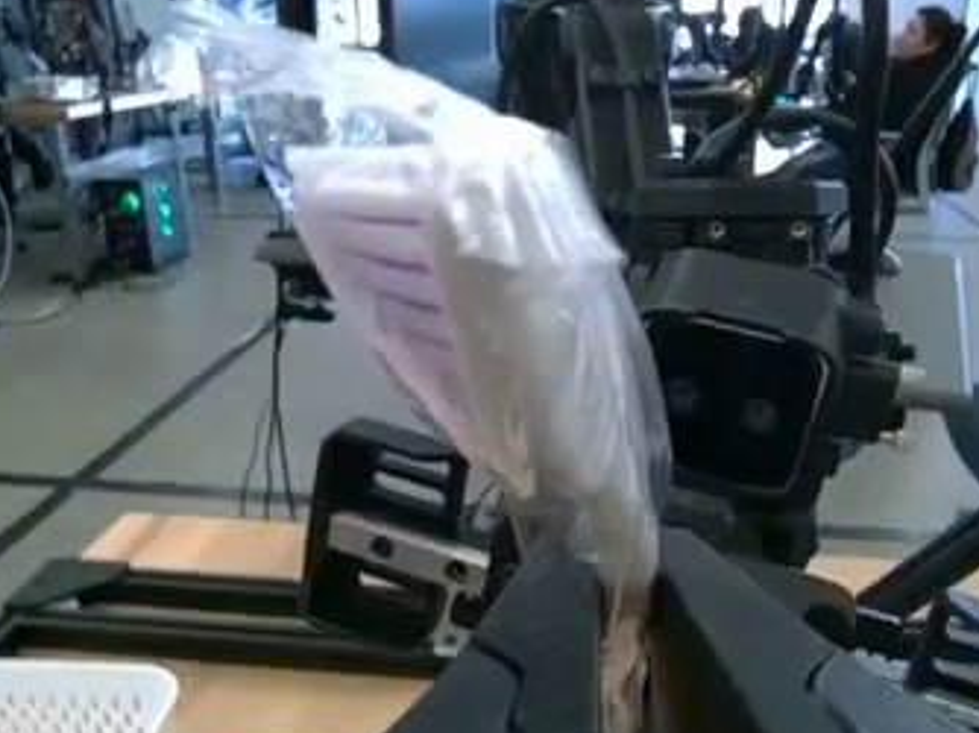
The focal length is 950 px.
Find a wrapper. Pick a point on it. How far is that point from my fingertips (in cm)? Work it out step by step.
Where the fingertips would meet: at (623, 563), depth ≈ 11.0 cm
Wrapper: at (432, 192), depth ≈ 9.5 cm
Forward = object depth − fingertip depth = 9.5 − 11.0 = -1.5 cm
Right of the fingertips ≈ -2.0 cm
Down from the fingertips ≈ -4.0 cm
Distance = √(forward² + right² + down²) = √((-1.5)² + (-2.0)² + (-4.0)²) = 4.7 cm
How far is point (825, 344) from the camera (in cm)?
21.0
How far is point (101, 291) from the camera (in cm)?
443.2
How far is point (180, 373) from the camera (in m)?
3.481
